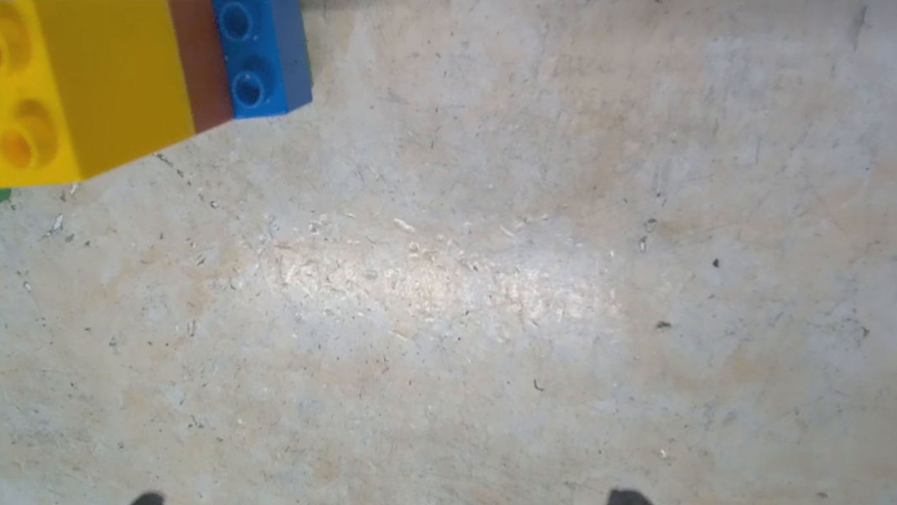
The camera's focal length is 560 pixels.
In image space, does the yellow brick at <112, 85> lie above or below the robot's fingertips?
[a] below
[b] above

[b] above

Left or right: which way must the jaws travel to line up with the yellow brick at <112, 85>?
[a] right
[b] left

[b] left

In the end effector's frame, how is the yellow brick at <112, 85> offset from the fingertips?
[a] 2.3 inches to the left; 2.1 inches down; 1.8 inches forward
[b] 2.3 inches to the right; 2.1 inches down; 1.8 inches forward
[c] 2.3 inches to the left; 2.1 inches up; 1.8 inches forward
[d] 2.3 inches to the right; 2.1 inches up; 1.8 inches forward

[c] 2.3 inches to the left; 2.1 inches up; 1.8 inches forward

